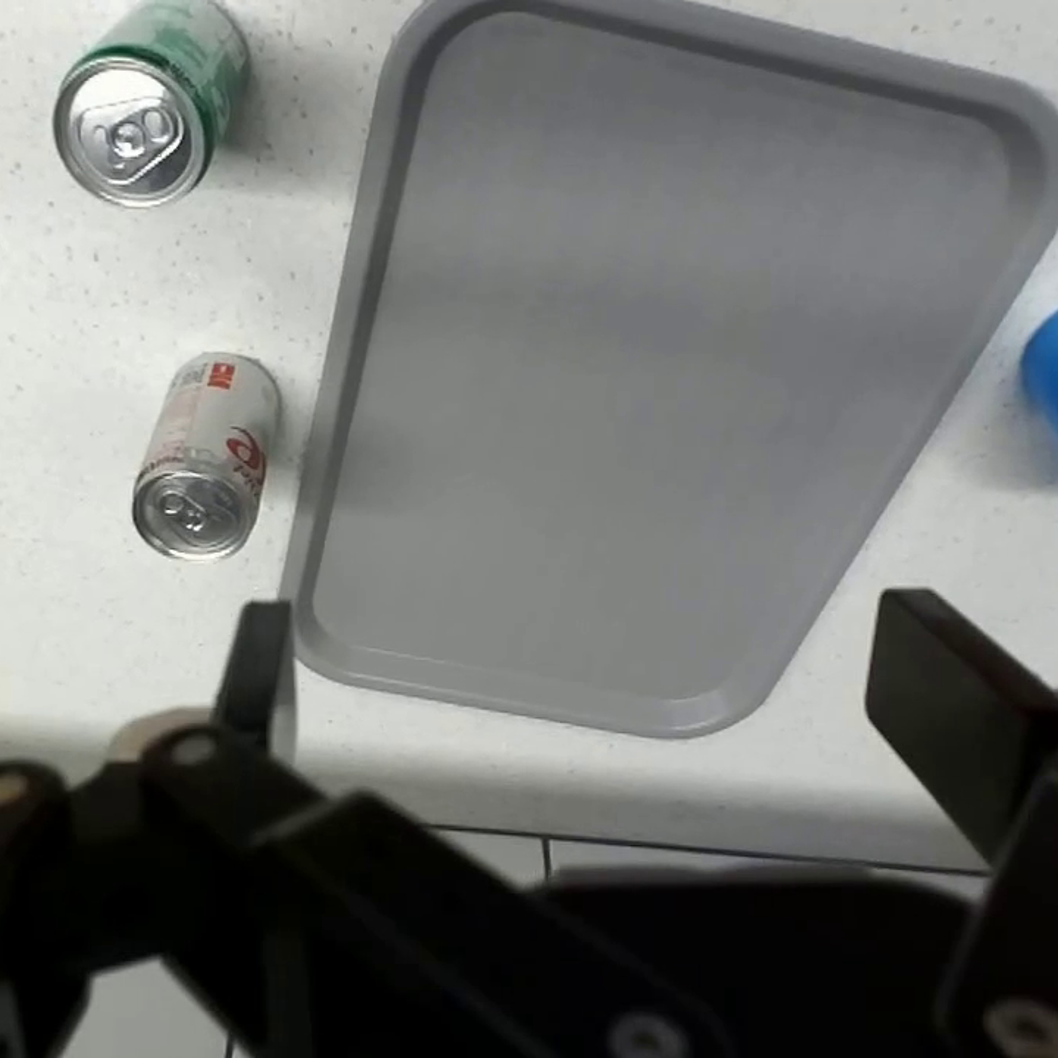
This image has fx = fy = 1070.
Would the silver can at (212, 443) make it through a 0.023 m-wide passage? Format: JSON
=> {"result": false}
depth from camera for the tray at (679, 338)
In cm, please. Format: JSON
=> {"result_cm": 52.8}
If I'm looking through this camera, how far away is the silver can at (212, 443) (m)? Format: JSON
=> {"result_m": 0.480}
